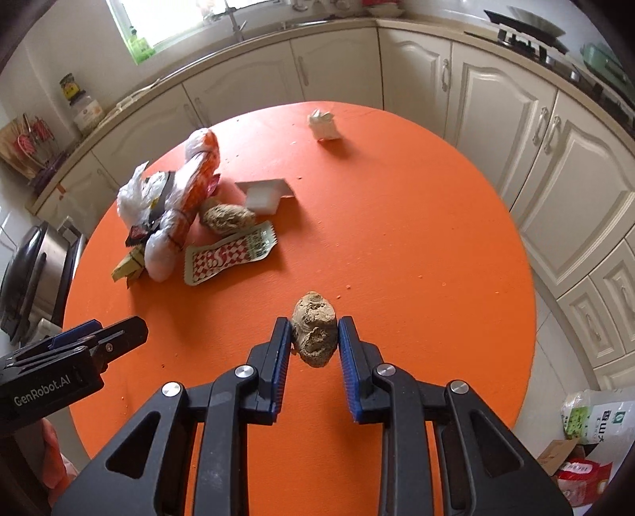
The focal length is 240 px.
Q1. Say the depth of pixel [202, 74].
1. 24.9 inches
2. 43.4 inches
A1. 1

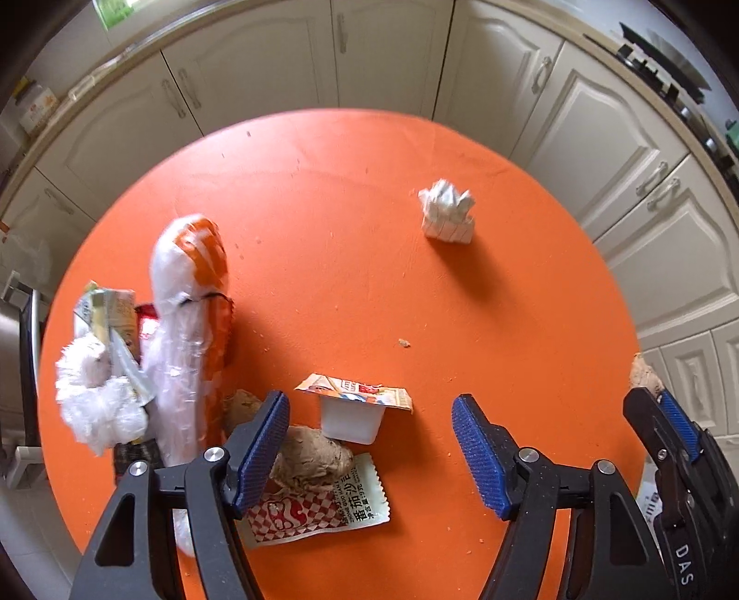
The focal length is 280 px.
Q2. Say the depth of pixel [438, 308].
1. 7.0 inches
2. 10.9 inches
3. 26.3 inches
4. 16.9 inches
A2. 1

